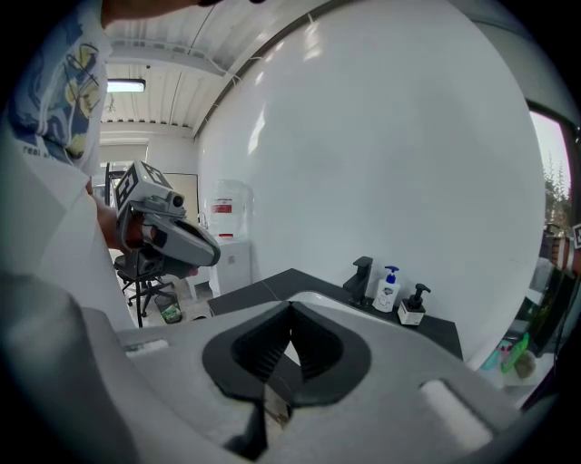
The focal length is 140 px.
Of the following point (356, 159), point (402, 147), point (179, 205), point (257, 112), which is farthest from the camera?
point (257, 112)

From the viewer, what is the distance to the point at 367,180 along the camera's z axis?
0.465 metres

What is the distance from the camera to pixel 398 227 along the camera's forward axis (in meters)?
0.408

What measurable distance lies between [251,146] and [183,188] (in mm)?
2263

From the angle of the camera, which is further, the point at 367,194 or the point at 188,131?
the point at 188,131

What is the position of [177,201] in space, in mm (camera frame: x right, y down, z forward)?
(-180, -48, 177)

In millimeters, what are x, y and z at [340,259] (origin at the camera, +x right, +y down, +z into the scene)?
(218, 123, 574)

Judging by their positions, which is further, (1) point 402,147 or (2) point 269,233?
(2) point 269,233

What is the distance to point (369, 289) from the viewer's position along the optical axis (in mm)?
489

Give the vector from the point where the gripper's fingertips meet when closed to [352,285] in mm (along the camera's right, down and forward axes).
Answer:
(197, 113, 281)

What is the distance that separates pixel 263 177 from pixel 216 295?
1.021 metres

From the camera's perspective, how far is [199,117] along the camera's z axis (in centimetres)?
184.0

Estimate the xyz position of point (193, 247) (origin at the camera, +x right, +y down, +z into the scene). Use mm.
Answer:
(-113, 19, 138)

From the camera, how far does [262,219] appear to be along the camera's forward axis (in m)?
0.937

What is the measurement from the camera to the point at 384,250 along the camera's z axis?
1.466ft

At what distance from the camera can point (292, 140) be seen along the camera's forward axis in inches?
27.03

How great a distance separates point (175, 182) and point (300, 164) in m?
2.831

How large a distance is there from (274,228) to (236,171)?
0.741 meters

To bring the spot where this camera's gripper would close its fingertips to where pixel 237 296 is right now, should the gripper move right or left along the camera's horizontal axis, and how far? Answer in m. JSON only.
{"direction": "left", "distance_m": 0.206}

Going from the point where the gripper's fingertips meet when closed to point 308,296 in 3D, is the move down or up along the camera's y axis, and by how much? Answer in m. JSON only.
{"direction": "down", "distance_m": 0.231}

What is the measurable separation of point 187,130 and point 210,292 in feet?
11.264

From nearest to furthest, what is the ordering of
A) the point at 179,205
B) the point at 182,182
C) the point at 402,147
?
the point at 179,205, the point at 402,147, the point at 182,182

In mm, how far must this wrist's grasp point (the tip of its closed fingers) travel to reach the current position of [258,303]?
428

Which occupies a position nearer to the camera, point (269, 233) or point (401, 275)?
point (401, 275)

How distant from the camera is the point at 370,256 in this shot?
0.484 metres

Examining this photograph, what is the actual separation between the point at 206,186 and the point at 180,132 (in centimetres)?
187.6

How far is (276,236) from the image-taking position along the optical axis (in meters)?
0.852
